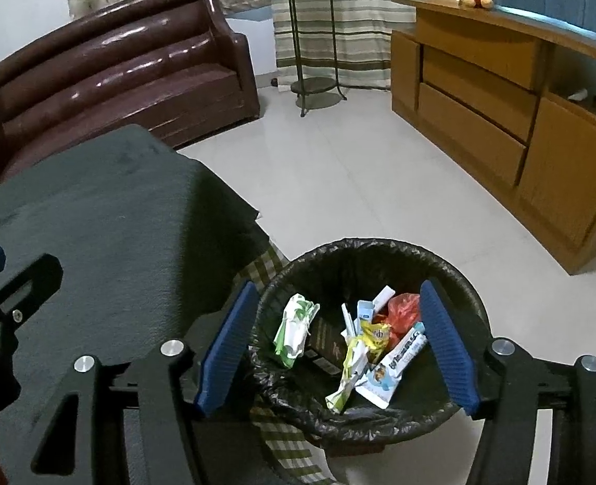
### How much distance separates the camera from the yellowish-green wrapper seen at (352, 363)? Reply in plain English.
The camera depth at the yellowish-green wrapper seen at (352, 363) is 32.3 centimetres.

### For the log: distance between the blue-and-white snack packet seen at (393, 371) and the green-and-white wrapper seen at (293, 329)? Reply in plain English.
The distance of the blue-and-white snack packet seen at (393, 371) from the green-and-white wrapper seen at (293, 329) is about 11.5 centimetres.

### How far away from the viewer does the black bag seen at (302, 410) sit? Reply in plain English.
The camera sees the black bag seen at (302, 410) at a depth of 23.6 centimetres.

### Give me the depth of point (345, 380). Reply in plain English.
The z-distance from the camera to point (345, 380) is 31.8 centimetres.

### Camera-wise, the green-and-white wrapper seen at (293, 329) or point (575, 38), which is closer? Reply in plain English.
In the depth comparison of the green-and-white wrapper seen at (293, 329) and point (575, 38), the closer one is the green-and-white wrapper seen at (293, 329).

